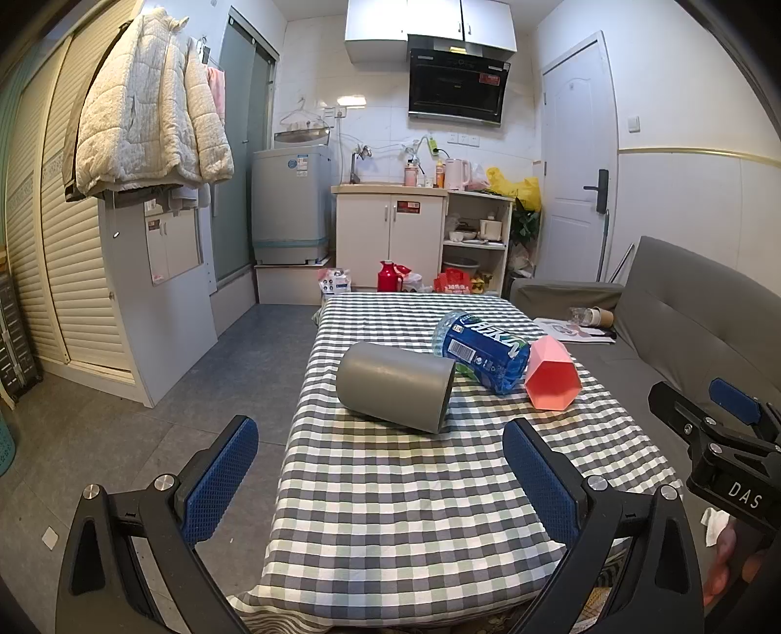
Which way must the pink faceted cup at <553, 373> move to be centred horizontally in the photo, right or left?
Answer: left
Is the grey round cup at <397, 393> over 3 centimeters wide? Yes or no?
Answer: yes
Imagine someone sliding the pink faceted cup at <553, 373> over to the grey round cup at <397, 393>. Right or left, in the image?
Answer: left
